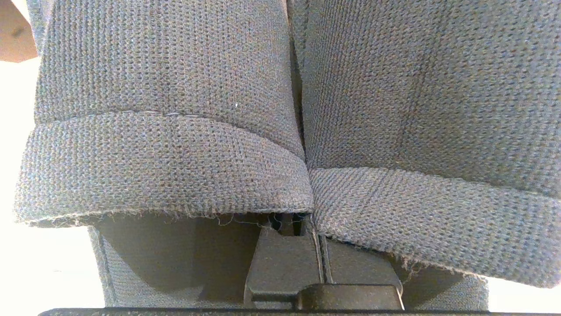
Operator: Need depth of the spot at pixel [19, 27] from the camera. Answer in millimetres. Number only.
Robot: 887
